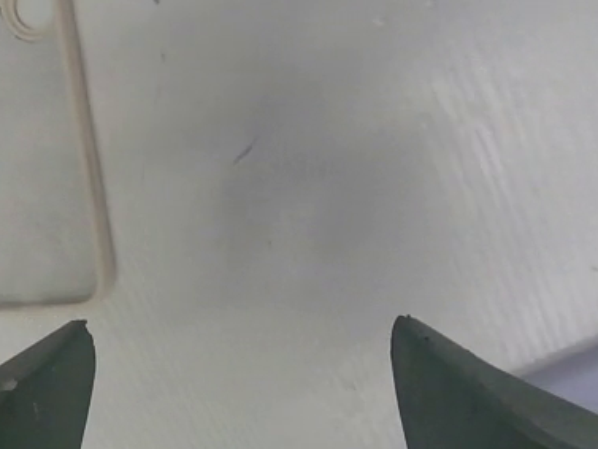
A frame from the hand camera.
<question>Identify the one closer to the camera: the point at (205, 330) or the point at (78, 335).
Options: the point at (78, 335) | the point at (205, 330)</question>
<answer>the point at (78, 335)</answer>
<question>The point at (405, 303) from the point at (78, 335), distance?
Options: 153 millimeters | 228 millimeters | 339 millimeters | 503 millimeters</question>
<answer>153 millimeters</answer>
<question>distance from the point at (205, 330) to the point at (475, 29)?
Options: 255 millimeters | 100 millimeters | 160 millimeters</question>
<answer>160 millimeters</answer>
